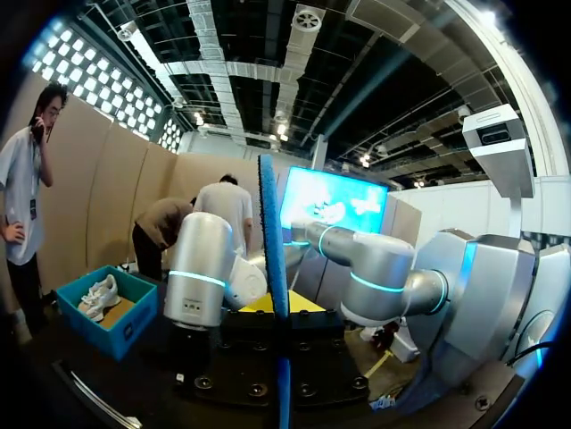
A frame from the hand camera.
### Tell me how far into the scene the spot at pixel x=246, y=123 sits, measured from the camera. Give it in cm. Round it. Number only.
715

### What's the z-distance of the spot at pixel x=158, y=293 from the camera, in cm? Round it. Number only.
78

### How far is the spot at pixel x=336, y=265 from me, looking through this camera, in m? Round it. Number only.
2.22

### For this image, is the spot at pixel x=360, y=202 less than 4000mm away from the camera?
Yep

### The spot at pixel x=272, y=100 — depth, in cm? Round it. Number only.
553

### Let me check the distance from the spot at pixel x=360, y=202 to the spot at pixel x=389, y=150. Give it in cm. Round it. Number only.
620

